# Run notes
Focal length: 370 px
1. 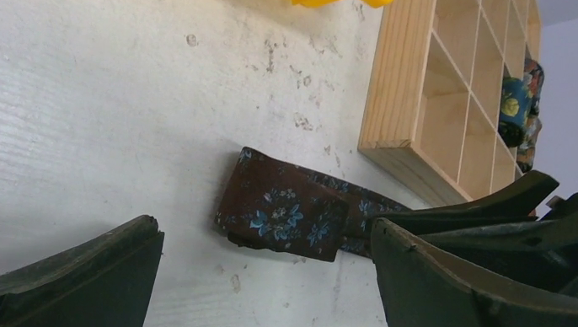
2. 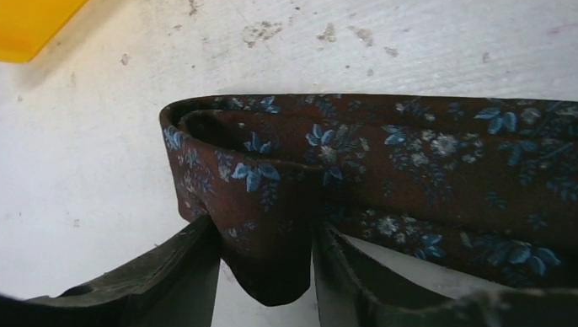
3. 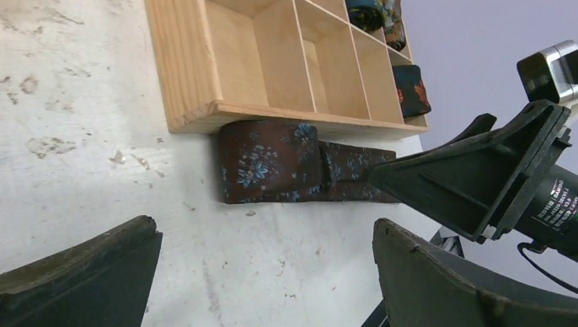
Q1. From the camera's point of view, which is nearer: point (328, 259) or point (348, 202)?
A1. point (328, 259)

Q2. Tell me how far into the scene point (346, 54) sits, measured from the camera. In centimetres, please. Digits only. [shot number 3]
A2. 40.5

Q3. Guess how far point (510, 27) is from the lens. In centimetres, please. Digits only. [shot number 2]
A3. 12.7

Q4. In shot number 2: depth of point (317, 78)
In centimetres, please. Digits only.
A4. 16.3

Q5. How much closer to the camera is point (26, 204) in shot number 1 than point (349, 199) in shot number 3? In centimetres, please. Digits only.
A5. 26.4

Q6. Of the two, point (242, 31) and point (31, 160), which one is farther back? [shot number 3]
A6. point (242, 31)

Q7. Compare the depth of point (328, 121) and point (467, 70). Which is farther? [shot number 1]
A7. point (467, 70)

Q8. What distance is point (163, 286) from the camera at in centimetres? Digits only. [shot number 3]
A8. 21.2

